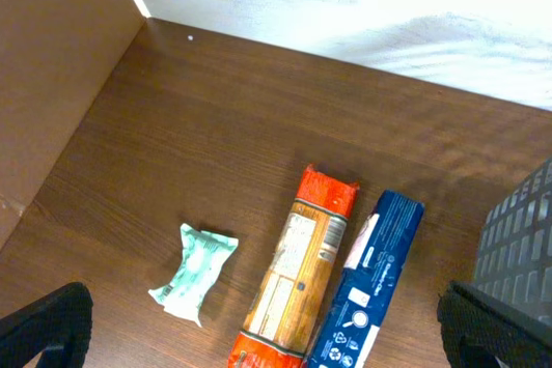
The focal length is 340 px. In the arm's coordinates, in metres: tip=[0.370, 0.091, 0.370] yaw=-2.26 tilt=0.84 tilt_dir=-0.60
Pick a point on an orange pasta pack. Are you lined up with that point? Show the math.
Orange pasta pack: at (274, 335)
Where the gripper would land if lowered straight down: (303, 313)
Offset right in the picture: about -0.035 m
Offset up in the picture: about -0.026 m
Picture right, in the arm's axes = (cos(yaw), sin(yaw)) = (cos(-2.26), sin(-2.26)) = (-0.636, -0.772)
Picture up, in the arm's axes = (-sin(yaw), cos(yaw)) = (0.772, -0.636)
Move = offset right * picture right + offset up * picture up = -0.035 * (-0.636, -0.772) + (-0.026) * (0.772, -0.636) = (0.002, 0.044) m
Goal = tip + move = (0.370, 0.091) + (0.002, 0.044) = (0.372, 0.135) m
Distance to move = sqrt(0.002^2 + 0.044^2) = 0.044 m
Lined up (within 0.02 m)? 0.044 >= 0.02, so no
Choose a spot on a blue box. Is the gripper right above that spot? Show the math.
Blue box: at (341, 345)
Where the gripper would land if lowered straight down: (303, 313)
Offset right in the picture: about 0.042 m
Offset up in the picture: about -0.034 m
Picture right, in the arm's axes = (cos(yaw), sin(yaw)) = (cos(-2.26), sin(-2.26)) = (-0.636, -0.772)
Picture up, in the arm's axes = (-sin(yaw), cos(yaw)) = (0.772, -0.636)
Move = offset right * picture right + offset up * picture up = 0.042 * (-0.636, -0.772) + (-0.034) * (0.772, -0.636) = (-0.053, -0.011) m
Goal = tip + move = (0.370, 0.091) + (-0.053, -0.011) = (0.317, 0.080) m
Distance to move = sqrt((-0.053)^2 + (-0.011)^2) = 0.054 m
Lined up (within 0.02 m)? 0.054 >= 0.02, so no
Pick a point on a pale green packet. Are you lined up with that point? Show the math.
Pale green packet: at (210, 247)
Where the gripper would land if lowered straight down: (303, 313)
Offset right in the picture: about -0.125 m
Offset up in the picture: about 0.082 m
Picture right, in the arm's axes = (cos(yaw), sin(yaw)) = (cos(-2.26), sin(-2.26)) = (-0.636, -0.772)
Picture up, in the arm's axes = (-sin(yaw), cos(yaw)) = (0.772, -0.636)
Move = offset right * picture right + offset up * picture up = -0.125 * (-0.636, -0.772) + 0.082 * (0.772, -0.636) = (0.143, 0.044) m
Goal = tip + move = (0.370, 0.091) + (0.143, 0.044) = (0.513, 0.135) m
Distance to move = sqrt(0.143^2 + 0.044^2) = 0.150 m
Lined up (within 0.02 m)? 0.150 >= 0.02, so no
